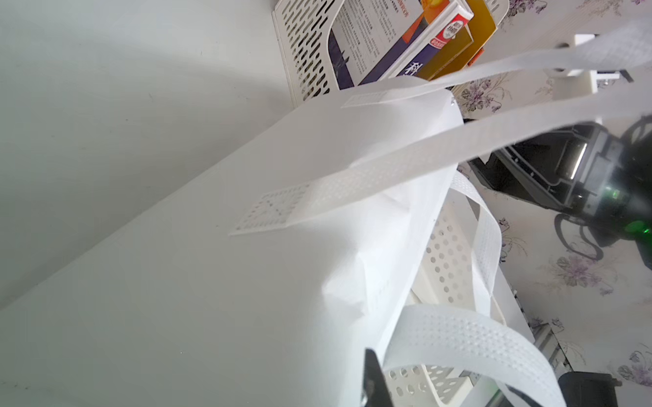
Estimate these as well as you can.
Prompt: Is point 267,51 located more distant from the camera compared to point 135,166?
Response: yes

Prompt: What's the distance from my viewpoint to point 154,130?
Response: approx. 339 mm

Prompt: Give the depth of point 240,128 relative to the camera.
Response: approx. 409 mm

Prompt: For this image, is the camera closer to point 541,172 or not, when compared with point 180,133?
Response: yes

Prompt: From the camera, how far is point 559,261?
Response: approx. 713 mm

Prompt: Using depth, how far is point 240,128 from point 541,172?
Response: approx. 325 mm

Prompt: how far between point 267,51 and point 135,166
Response: approx. 281 mm

